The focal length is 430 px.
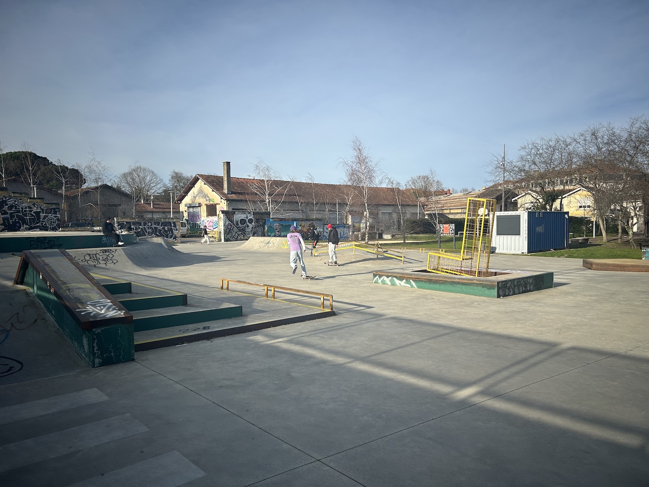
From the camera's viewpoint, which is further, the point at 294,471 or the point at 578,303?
the point at 578,303

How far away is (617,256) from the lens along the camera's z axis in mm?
22078

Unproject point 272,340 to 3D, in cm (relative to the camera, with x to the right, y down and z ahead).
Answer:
(-85, 158, 695)

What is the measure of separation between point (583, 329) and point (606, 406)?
359cm

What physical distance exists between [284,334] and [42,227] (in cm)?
3163

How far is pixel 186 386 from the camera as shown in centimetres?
493

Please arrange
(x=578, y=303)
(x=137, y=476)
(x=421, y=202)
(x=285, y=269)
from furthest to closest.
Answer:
(x=421, y=202) → (x=285, y=269) → (x=578, y=303) → (x=137, y=476)

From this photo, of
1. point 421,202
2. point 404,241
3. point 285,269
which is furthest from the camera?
point 421,202

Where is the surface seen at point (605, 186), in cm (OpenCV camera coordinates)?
(1837, -372, 2795)

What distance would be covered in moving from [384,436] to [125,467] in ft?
6.79

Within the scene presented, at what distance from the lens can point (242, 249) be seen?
30.9m

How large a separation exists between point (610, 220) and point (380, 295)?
105 ft

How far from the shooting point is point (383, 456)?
11.0 ft

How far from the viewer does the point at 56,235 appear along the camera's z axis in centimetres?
1777

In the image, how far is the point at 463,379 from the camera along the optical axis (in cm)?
509

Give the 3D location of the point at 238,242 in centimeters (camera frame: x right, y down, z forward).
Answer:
(-830, -7, 4122)

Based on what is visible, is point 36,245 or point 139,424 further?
point 36,245

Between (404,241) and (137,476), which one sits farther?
(404,241)

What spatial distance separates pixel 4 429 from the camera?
383cm

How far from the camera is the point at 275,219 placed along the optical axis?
4747 cm

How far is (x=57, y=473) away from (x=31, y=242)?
1628 centimetres

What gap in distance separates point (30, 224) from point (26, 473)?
3381 cm

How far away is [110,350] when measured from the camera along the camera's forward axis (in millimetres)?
5715
